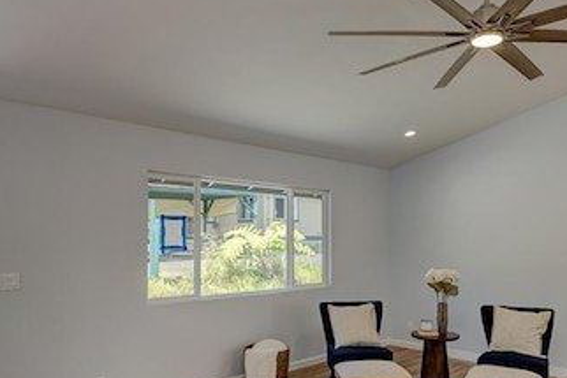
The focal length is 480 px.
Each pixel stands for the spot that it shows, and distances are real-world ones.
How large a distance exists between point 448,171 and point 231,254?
298cm

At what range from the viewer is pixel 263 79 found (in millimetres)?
3764

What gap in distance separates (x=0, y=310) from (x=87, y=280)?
0.61 m

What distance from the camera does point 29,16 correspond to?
9.00 feet

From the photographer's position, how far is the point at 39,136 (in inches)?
145

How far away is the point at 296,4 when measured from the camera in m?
2.97

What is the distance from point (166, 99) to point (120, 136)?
577 mm

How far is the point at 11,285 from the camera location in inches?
135

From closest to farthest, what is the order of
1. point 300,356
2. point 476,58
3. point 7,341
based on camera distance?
point 7,341 < point 476,58 < point 300,356

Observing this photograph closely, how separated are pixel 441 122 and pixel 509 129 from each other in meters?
0.97

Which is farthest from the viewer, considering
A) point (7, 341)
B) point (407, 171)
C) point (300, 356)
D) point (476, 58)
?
point (407, 171)

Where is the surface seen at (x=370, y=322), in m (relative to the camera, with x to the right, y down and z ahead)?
(0.86, 1.32, 4.56)

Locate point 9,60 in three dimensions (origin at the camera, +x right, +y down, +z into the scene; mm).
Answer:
(-1657, -761, 3104)

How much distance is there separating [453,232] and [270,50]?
3.68 metres

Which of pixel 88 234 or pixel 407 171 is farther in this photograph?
pixel 407 171

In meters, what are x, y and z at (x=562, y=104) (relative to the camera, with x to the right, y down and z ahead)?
(3.00, -0.89, 5.13)

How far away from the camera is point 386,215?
6.66 metres

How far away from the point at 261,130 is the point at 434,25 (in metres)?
1.94

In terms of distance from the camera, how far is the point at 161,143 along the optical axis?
4.36 metres

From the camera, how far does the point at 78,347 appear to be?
3.68 metres

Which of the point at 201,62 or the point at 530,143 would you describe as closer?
the point at 201,62

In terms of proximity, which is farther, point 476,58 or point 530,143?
point 530,143

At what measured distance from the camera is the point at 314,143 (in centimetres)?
526
